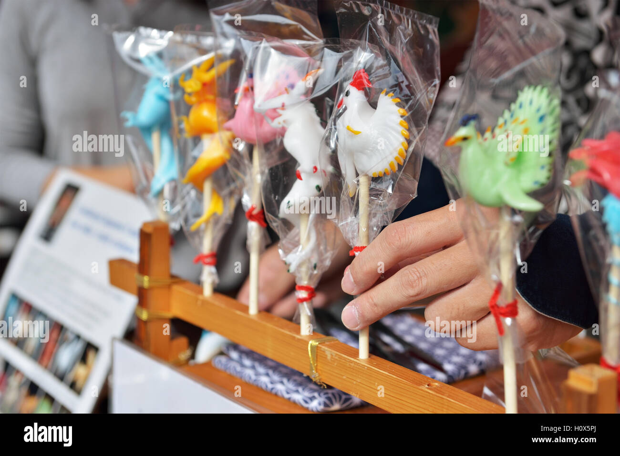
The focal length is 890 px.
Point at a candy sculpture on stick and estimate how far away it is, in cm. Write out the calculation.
Location: (510, 190)
Endpoints: (507, 410), (520, 91)
Apparent span = √((520 - 507)² + (410 - 91)²) = 319 px
True span ≈ 12.7 cm
Distance from the camera = focal length × true span / apparent span = 890 × 12.7 / 319 = 35.4 cm
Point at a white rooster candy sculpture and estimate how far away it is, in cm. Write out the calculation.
Location: (368, 150)
Endpoints: (361, 356), (366, 74)
Apparent span = √((366 - 361)² + (356 - 74)²) = 282 px
True span ≈ 12.7 cm
Distance from the camera = focal length × true span / apparent span = 890 × 12.7 / 282 = 40.1 cm
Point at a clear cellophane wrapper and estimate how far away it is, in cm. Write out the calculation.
Location: (299, 165)
Endpoints: (296, 45), (299, 318)
Apparent span = √((299 - 296)² + (318 - 45)²) = 273 px
True span ≈ 13.4 cm
Distance from the camera = focal length × true span / apparent span = 890 × 13.4 / 273 = 43.7 cm
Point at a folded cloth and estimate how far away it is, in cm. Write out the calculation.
Location: (338, 398)
Endpoints: (214, 365), (496, 350)
Apparent span = √((496 - 214)² + (365 - 350)²) = 282 px
True span ≈ 16.2 cm
Distance from the camera = focal length × true span / apparent span = 890 × 16.2 / 282 = 51.1 cm
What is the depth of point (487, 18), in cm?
37.1
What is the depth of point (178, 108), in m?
0.525
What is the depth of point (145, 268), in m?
0.549
